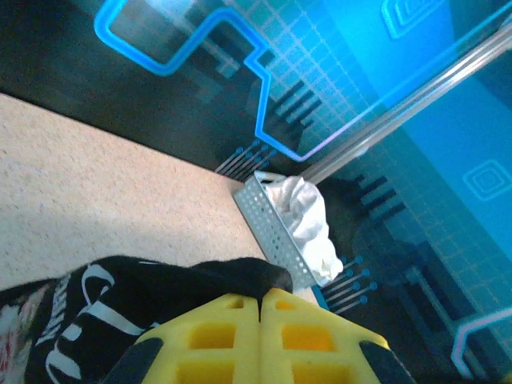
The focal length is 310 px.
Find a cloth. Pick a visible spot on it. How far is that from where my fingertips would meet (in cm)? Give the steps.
Where the fingertips would meet: at (260, 305), depth ≈ 9.3 cm
Cloth: at (298, 200), depth ≈ 80.2 cm
Ahead = object depth - fingertip depth = 80.2 - 9.3 = 70.9 cm
Right of the fingertips ≈ 10.7 cm
Down from the fingertips ≈ -1.2 cm
Straight-line distance = sqrt(ahead^2 + right^2 + down^2) = sqrt(70.9^2 + 10.7^2 + (-1.2)^2) = 71.7 cm
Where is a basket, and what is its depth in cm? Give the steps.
Pixel: (282, 252)
Edge pixels: (254, 173), (296, 291)
Size in the image = sqrt((296 - 254)^2 + (291 - 173)^2) = 125 px
True size ≈ 27.9 cm
Distance = focal length * true size / size in the image = 310 * 27.9 / 125 = 69.2 cm
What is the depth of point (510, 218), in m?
0.644
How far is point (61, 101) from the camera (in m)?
0.468
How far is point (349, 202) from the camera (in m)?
0.858
